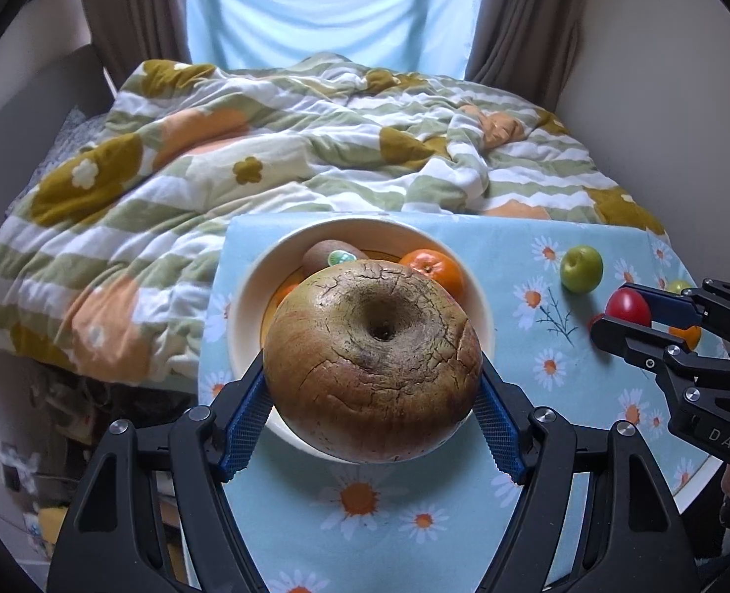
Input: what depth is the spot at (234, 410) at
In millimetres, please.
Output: 76 millimetres
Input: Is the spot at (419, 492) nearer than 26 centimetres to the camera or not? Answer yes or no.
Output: yes
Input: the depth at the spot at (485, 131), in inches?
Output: 28.0 inches
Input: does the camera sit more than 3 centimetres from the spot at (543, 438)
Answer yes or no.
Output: yes
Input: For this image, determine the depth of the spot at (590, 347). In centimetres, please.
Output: 25.1 centimetres
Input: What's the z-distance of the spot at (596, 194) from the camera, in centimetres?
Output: 59.2 centimetres
